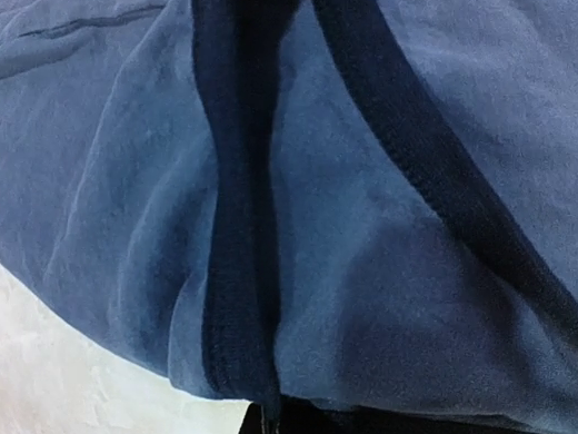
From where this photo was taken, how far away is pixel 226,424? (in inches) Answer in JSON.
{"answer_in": 4.2}
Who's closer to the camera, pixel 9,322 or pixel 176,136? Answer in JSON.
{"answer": "pixel 176,136"}
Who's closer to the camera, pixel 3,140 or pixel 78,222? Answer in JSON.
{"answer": "pixel 78,222"}
